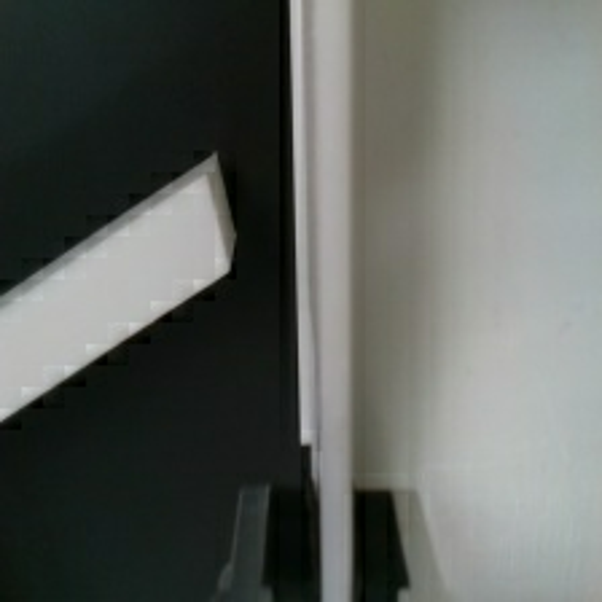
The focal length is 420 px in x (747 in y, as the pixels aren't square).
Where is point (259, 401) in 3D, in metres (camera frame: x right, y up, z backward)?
(-0.020, -0.026, -0.189)

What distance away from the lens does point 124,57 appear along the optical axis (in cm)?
16.1

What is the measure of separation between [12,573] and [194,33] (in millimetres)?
161

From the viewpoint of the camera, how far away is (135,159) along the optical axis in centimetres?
16.7

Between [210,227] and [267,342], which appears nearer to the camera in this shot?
[210,227]

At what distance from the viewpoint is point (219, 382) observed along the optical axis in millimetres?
186

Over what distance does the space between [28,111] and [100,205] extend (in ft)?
0.104

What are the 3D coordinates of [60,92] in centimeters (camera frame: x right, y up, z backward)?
(-9.3, 4.3, -16.1)

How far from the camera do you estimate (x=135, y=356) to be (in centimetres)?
18.1

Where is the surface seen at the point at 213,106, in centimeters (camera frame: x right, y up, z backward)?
(-3.6, 4.2, -16.6)

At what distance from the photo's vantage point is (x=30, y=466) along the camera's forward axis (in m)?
0.186

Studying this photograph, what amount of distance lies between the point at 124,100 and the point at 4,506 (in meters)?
0.118

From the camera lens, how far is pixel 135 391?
0.604 ft

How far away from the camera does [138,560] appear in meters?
0.198

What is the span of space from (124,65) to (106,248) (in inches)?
1.68

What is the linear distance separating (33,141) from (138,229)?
0.054 m

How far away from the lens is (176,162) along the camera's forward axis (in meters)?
0.169

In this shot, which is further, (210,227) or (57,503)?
(57,503)

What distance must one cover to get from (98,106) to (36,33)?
0.083 ft

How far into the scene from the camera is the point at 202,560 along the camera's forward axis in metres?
0.200
